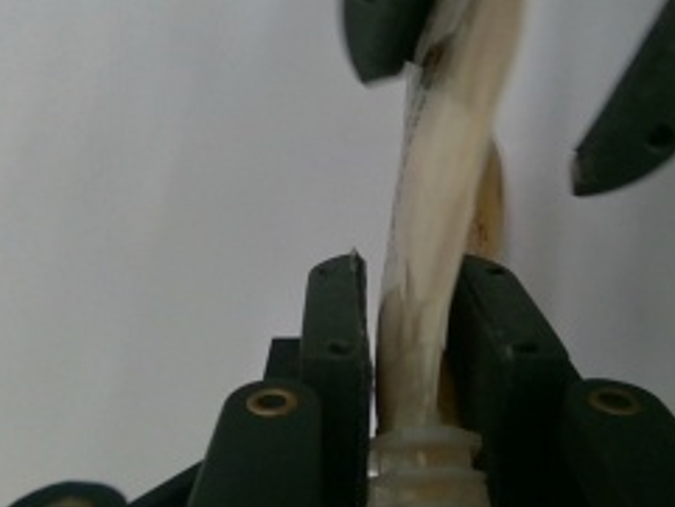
Distance of the pouch at column 441, row 217 from the lens? A rough figure will do.
=> 9 cm.
How far does the camera sit from pixel column 259, row 60? A rough figure will do.
=> 25 cm.
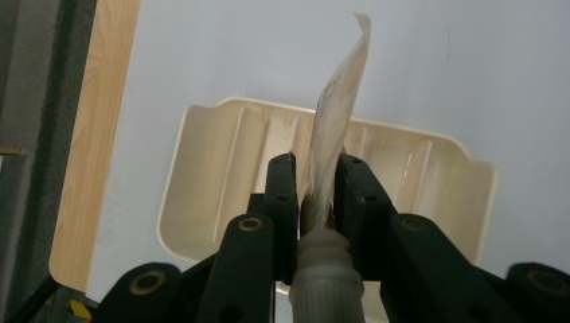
Distance of the tray at column 222, row 155 from the lens? A rough figure will do.
=> 29 cm.
How far does the camera sit from pixel column 488, row 206? A rough figure will do.
=> 19 cm.
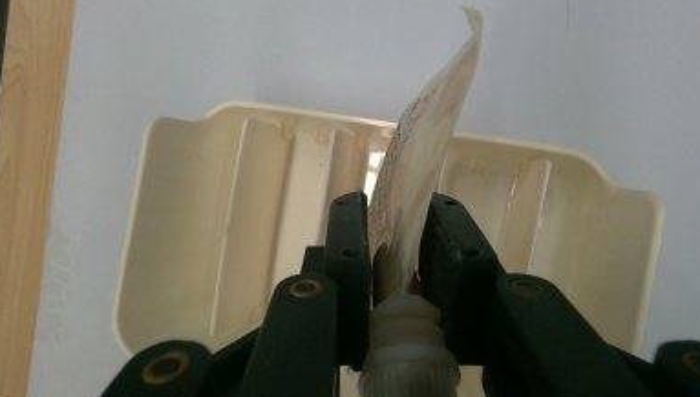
Distance of the small sauce pouch at column 419, row 158 from the lens? A rough figure will do.
=> 10 cm.
How far does the camera sit from pixel column 150, row 284? A rough figure will do.
=> 21 cm.
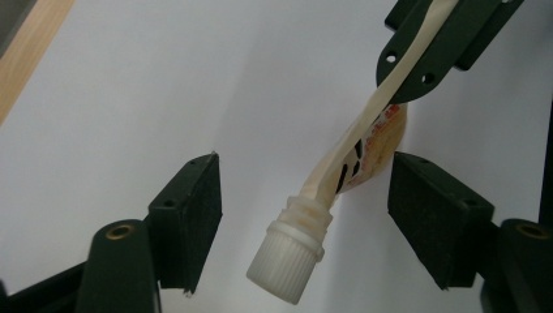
Distance of the white screw cap at column 287, row 260 from the lens? A rough figure will do.
=> 8 cm.
How far does the camera sit from pixel column 7, row 215? A rough figure will do.
=> 27 cm.
